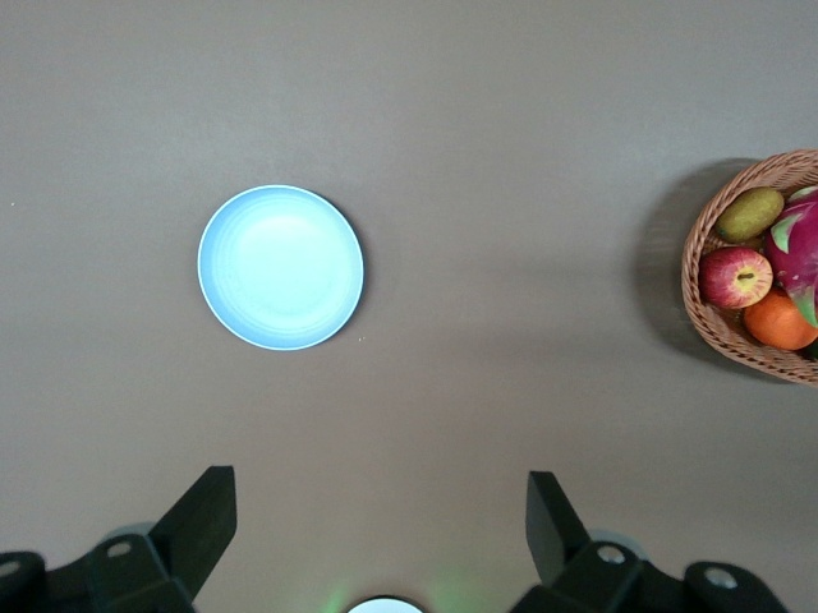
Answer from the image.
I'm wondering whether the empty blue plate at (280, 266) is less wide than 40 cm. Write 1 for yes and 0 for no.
1
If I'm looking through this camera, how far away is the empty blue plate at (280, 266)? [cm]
60.9 cm
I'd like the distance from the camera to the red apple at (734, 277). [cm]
54.1 cm
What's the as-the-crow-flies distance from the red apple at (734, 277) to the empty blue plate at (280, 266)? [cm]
52.1 cm
